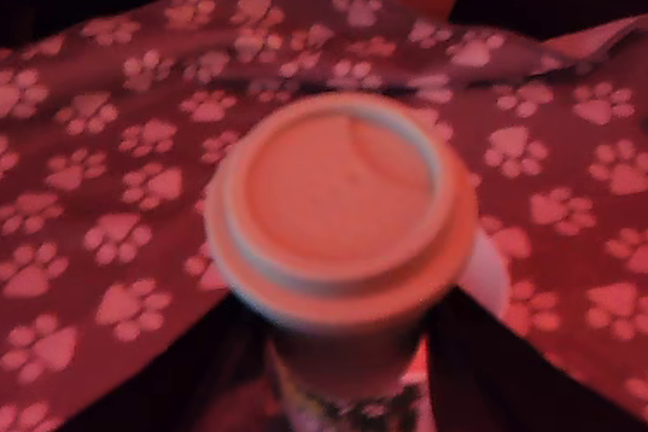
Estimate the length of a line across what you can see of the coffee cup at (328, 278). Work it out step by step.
True size ≈ 2.8 cm
Opposite edges: (210, 241), (427, 309)
Apparent size = √((427 - 210)² + (309 - 241)²) = 227 px
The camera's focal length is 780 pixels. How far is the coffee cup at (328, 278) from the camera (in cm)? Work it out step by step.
Depth = focal length · true size / apparent size = 780 · 2.8 / 227 = 9.6 cm
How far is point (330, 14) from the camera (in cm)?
51.1
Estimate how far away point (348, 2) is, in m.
0.505
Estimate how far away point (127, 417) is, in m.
0.083
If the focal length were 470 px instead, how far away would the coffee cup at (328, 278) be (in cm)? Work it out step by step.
Depth = focal length · true size / apparent size = 470 · 2.8 / 227 = 5.8 cm
